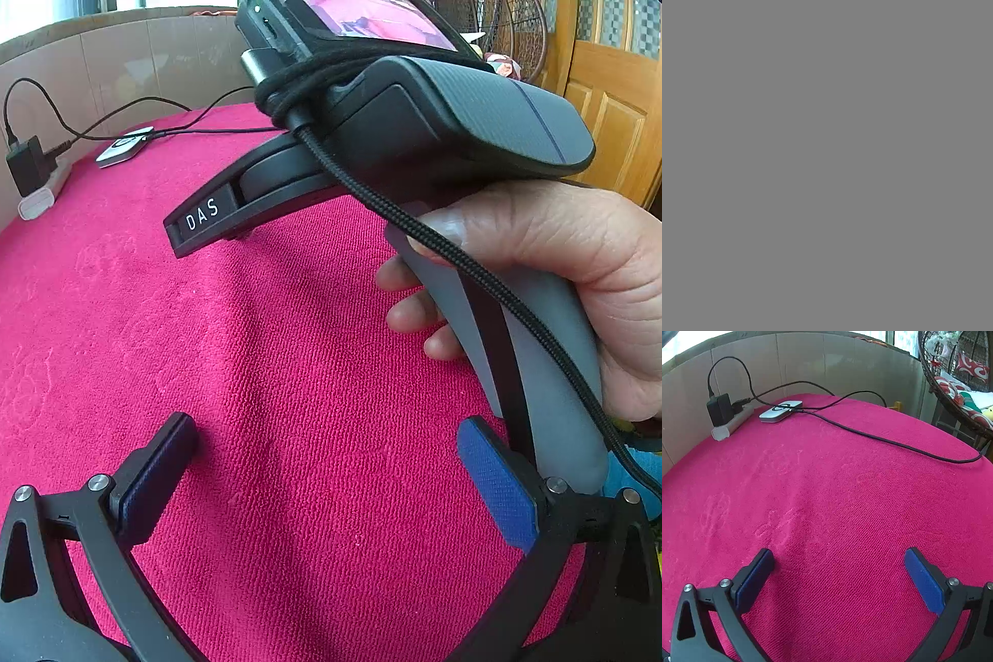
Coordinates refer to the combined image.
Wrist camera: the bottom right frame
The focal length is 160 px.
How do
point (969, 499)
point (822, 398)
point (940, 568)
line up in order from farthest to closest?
1. point (822, 398)
2. point (969, 499)
3. point (940, 568)

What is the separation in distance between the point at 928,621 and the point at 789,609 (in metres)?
0.101

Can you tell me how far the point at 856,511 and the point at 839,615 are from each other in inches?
3.35

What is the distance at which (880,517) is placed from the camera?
127 mm

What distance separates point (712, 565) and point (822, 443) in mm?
195

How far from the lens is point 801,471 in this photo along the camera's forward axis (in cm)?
17.1

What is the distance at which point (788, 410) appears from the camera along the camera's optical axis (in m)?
0.276

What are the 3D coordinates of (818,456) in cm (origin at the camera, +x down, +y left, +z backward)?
(-4.9, 1.1, -18.6)

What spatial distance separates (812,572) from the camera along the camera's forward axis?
104 millimetres

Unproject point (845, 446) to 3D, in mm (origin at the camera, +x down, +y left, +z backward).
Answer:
(-66, -23, -196)

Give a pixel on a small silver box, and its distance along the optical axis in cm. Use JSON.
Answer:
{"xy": [780, 411], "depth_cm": 27.5}

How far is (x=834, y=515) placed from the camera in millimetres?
133

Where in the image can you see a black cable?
(891,441)

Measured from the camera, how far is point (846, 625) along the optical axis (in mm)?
77

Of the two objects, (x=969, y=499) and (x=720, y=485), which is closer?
(x=969, y=499)

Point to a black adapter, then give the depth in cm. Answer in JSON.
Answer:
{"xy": [723, 415], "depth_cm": 24.0}

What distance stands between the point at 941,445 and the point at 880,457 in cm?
12.2

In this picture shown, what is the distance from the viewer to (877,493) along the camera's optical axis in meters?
0.143

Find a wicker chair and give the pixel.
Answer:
[980, 395]

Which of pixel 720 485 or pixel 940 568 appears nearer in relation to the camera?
pixel 940 568

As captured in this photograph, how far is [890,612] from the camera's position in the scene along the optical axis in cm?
7.9
